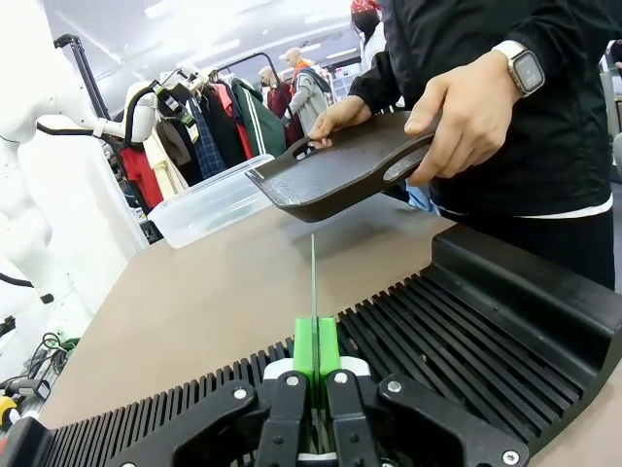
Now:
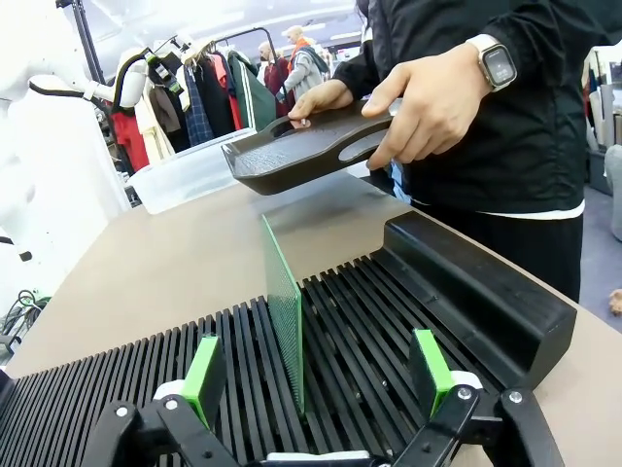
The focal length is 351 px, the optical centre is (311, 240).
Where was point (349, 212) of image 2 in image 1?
[384, 230]
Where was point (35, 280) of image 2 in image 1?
[58, 322]
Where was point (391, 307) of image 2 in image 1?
[453, 324]
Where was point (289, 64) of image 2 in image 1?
[291, 87]
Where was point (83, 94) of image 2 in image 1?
[92, 132]
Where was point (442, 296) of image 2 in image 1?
[503, 306]
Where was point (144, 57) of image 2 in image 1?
[152, 90]
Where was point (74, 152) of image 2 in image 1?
[86, 191]
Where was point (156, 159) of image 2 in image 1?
[170, 193]
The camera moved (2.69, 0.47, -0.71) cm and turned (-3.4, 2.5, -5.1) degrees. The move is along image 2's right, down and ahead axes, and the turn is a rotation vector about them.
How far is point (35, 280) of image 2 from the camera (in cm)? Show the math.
Match in image 1: (58, 322)
Lens distortion: too large to triangulate
Estimated depth ~ 76.7 cm
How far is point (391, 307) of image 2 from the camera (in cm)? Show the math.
Match in image 1: (453, 324)
Lens distortion: too large to triangulate
Estimated depth ~ 23.7 cm
